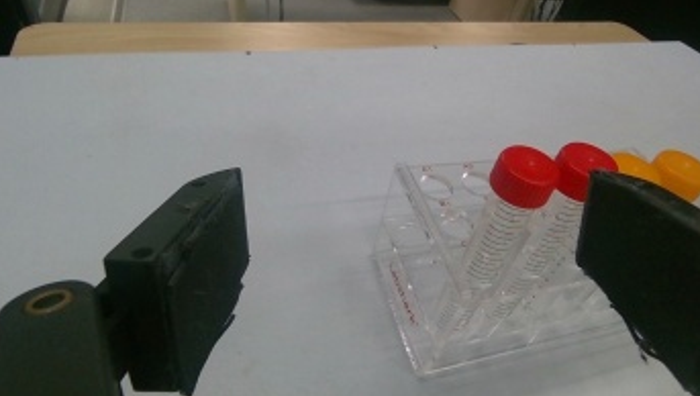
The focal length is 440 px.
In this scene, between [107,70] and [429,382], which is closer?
[429,382]

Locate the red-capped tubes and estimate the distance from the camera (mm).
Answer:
(523, 176), 139 mm

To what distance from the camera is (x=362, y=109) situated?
14.66 inches

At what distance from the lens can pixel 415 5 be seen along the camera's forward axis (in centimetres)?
228.5

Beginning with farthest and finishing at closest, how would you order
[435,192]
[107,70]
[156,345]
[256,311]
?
[107,70] → [256,311] → [435,192] → [156,345]

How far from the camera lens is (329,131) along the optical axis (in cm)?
34.5

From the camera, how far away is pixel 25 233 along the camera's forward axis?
0.245 m

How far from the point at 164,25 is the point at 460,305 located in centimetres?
43.4

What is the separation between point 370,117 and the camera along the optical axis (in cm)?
36.6

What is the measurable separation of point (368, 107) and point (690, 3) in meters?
1.142

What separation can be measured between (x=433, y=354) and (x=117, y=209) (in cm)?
19.7

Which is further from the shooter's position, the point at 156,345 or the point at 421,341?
the point at 421,341

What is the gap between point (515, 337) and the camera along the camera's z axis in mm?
238

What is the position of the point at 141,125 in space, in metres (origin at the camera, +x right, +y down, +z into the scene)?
(-0.148, -0.052, 0.319)

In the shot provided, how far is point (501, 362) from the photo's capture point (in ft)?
0.754

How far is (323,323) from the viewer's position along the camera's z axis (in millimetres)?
232

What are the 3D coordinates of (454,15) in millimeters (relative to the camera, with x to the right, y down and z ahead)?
(547, -957, 2266)

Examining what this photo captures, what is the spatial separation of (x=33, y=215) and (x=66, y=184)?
0.027m
